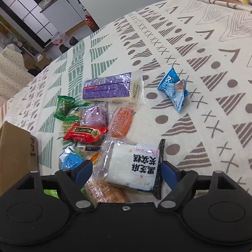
**Please determine whether the small blue packet at x=174, y=88 is closer to the camera than the patterned tablecloth at x=219, y=126.**
No.

**What distance separates the red packet at x=85, y=132 from the camera? Give it in meters.**
0.20m or so.

**At what distance from the camera does the white rice-cake packet at x=134, y=165 appear? Give it in meters.**
Looks like 0.15m.

**Who is nearer to the camera, the spot at x=40, y=64 or the spot at x=219, y=108?**
That would be the spot at x=219, y=108.

**what is distance of the orange packet at x=122, y=121 to the camera
Give it in meters.**
0.21m.

